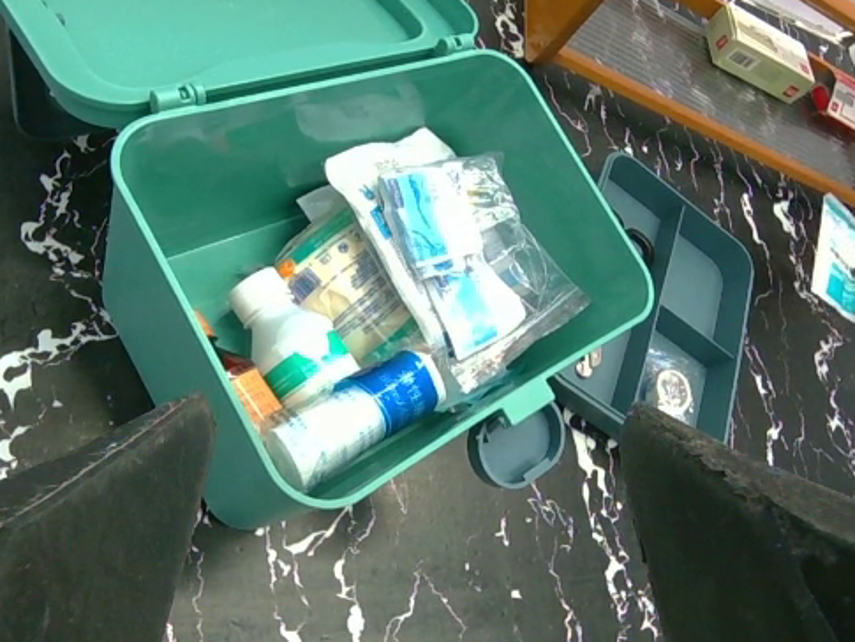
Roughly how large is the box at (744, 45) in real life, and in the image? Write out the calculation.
Physical size ≈ 12.4 cm
Edges: (707, 24), (811, 84)
Size in the image = sqrt((811 - 707)^2 + (84 - 24)^2) = 120 px
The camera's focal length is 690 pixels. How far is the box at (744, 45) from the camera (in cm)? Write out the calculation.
Distance from the camera = focal length * physical size / size in the image = 690 * 12.4 / 120 = 71.3 cm
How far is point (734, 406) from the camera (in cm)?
52.5
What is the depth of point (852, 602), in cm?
6.9
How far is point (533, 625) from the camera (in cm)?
38.4
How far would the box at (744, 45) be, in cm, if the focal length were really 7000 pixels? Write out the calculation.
Distance from the camera = focal length * physical size / size in the image = 7000 * 12.4 / 120 = 723.3 cm
